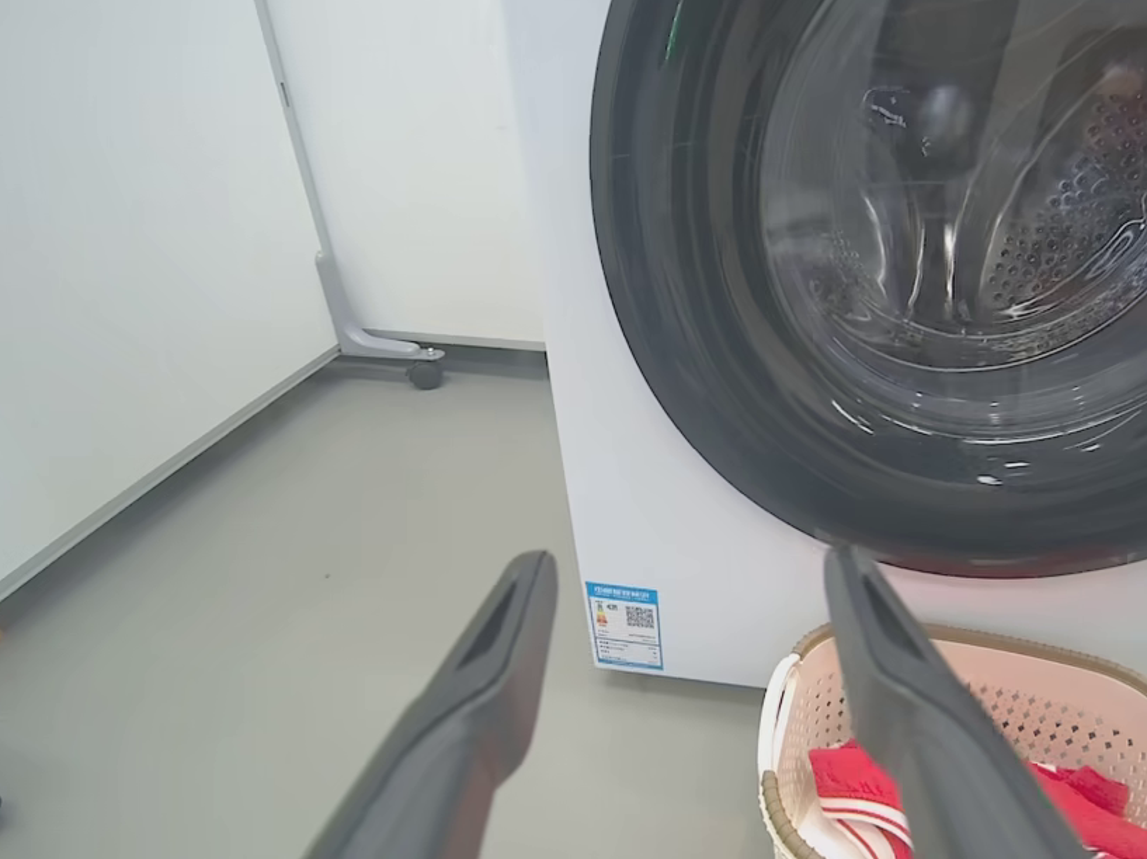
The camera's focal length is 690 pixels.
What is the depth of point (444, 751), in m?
0.068
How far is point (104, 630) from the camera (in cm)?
71.4
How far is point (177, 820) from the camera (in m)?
0.533
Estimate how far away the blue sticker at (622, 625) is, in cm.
63.9
